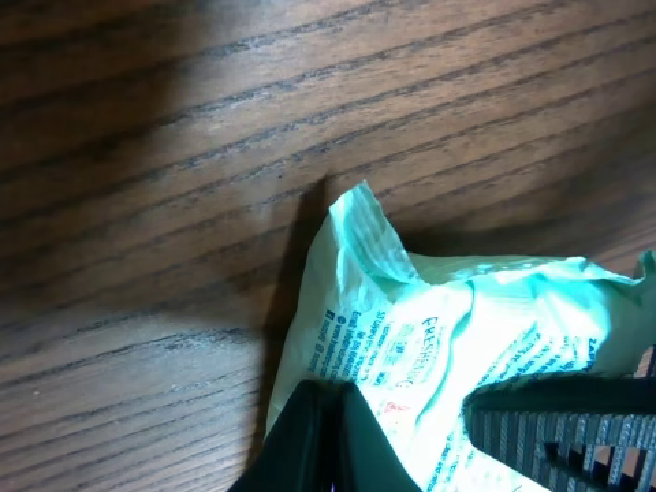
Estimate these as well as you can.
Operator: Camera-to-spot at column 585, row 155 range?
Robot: 11.2 cm.
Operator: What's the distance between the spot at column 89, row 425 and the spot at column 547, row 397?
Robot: 10.0 cm.
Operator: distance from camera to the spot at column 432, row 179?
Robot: 9.7 cm.
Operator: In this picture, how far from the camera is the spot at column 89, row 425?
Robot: 9.4 cm.
